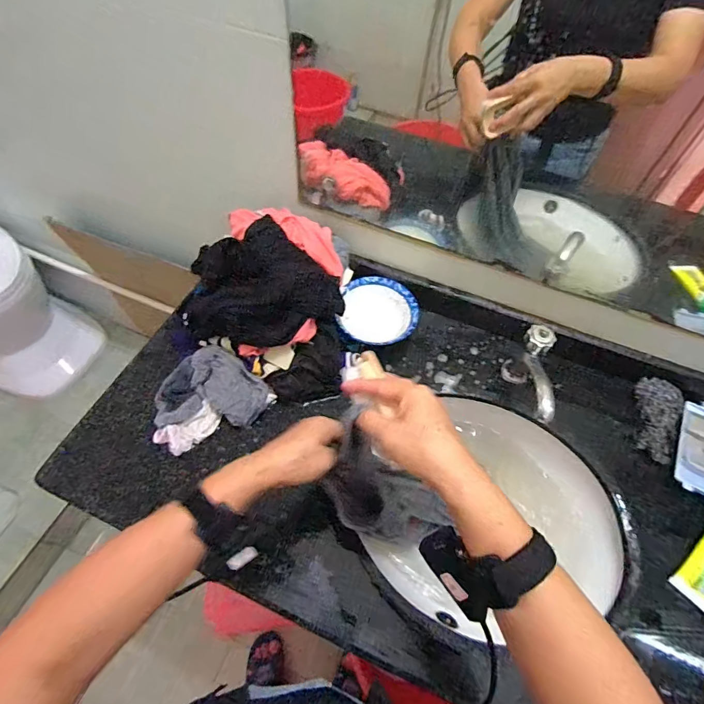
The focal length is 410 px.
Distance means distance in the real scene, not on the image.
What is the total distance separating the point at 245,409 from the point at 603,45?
1058mm

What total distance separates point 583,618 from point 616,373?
1.656ft

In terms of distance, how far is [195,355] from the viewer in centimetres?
61.9

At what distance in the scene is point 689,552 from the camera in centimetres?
54.1

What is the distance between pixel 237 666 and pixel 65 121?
1540mm

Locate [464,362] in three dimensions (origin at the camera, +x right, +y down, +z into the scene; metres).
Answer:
(0.189, 0.017, 0.690)

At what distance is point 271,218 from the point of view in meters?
0.591

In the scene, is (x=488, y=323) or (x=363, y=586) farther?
(x=488, y=323)

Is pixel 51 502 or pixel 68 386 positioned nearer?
pixel 51 502

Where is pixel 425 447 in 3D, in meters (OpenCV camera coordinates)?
(0.058, 0.076, 0.323)

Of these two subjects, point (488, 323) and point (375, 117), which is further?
point (375, 117)

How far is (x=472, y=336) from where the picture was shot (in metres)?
0.716

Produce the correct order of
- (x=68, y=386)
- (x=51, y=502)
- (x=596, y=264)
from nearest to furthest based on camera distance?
(x=596, y=264) < (x=51, y=502) < (x=68, y=386)

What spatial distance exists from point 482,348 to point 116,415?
589 millimetres

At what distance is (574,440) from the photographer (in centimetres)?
65.0

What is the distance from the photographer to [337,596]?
520mm

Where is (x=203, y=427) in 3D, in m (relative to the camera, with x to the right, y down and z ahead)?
(-0.216, 0.110, 0.597)

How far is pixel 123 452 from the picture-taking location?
57.9 centimetres

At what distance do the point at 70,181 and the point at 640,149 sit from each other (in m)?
2.171

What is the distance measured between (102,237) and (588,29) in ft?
4.249

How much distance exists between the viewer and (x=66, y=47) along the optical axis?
3.508 feet

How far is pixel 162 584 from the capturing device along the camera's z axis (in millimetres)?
330

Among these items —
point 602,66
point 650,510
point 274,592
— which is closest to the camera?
point 274,592
